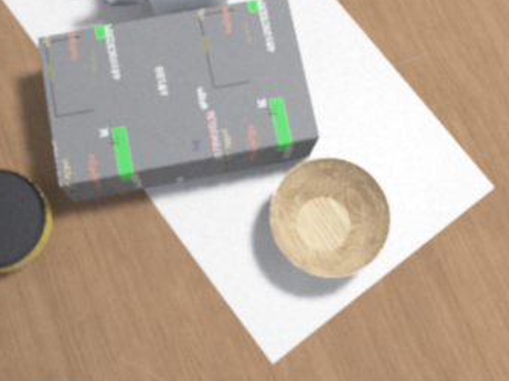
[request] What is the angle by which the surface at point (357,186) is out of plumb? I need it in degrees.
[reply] 29
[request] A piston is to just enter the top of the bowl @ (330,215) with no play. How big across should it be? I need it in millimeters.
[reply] 98
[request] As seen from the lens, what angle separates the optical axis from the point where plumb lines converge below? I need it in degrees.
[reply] 11
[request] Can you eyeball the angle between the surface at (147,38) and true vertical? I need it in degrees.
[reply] 90
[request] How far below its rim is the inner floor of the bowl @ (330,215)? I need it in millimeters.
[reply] 47
